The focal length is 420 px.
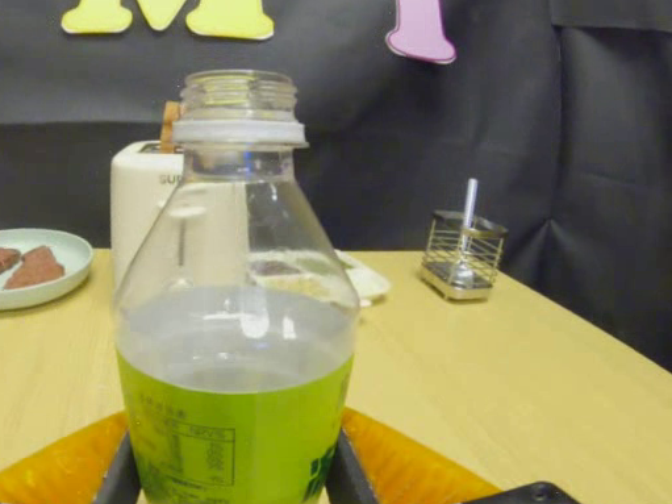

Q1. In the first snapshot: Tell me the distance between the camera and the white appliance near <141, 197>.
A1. 32.0 centimetres

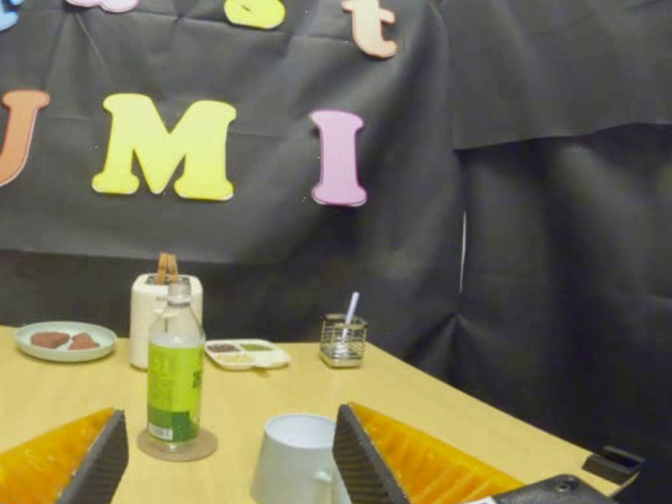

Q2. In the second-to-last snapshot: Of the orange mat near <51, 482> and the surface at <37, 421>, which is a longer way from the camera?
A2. The surface at <37, 421>

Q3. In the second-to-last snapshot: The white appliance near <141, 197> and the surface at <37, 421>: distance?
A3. 21.9 centimetres

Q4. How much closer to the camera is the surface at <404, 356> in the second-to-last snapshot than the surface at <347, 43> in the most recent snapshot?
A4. 78.9 centimetres

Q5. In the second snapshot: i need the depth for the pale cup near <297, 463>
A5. 30.7 centimetres

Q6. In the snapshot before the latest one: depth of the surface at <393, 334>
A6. 41.9 centimetres

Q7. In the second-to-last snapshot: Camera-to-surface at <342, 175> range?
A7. 70.9 centimetres

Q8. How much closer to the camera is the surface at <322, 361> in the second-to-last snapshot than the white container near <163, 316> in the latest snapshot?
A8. 32.5 centimetres

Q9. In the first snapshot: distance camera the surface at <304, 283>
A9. 9.7 centimetres

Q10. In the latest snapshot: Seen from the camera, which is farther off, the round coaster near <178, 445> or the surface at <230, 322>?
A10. The surface at <230, 322>

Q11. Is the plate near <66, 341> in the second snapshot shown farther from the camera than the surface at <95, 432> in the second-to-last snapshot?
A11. Yes

